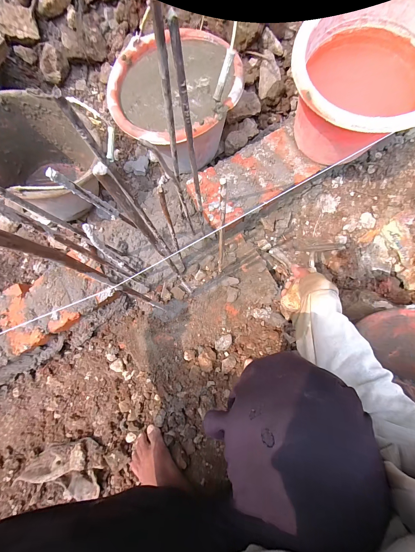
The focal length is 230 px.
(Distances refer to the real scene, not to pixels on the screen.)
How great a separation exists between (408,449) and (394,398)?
0.063m

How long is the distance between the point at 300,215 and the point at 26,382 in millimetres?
874

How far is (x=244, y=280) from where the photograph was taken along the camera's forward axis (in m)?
0.612

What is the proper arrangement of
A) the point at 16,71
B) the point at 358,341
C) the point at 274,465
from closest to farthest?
the point at 274,465
the point at 358,341
the point at 16,71

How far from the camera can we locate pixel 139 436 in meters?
0.548

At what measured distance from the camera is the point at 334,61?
1.668ft

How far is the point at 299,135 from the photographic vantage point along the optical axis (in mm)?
552

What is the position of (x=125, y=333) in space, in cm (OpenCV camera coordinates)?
(-21.3, 15.1, 61.1)

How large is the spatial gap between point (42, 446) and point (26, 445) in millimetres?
47

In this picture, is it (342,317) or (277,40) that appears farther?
(277,40)

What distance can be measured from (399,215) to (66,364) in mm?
988

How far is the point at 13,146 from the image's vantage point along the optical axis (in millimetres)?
604

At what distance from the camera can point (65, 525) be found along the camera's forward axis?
261 mm

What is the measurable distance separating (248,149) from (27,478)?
980 mm

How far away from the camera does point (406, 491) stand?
0.627ft

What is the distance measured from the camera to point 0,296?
0.564 meters

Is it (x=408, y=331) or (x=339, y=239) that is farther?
(x=339, y=239)

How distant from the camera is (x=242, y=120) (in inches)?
26.37

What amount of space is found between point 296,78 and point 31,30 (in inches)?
31.13

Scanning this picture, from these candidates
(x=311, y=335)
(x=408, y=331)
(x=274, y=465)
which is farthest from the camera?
(x=408, y=331)

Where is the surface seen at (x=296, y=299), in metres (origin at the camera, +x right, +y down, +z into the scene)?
(0.152, 0.040, 0.400)

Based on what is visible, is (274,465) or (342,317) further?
(342,317)

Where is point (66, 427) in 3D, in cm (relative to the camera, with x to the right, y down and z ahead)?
(-35.6, 38.3, 59.2)
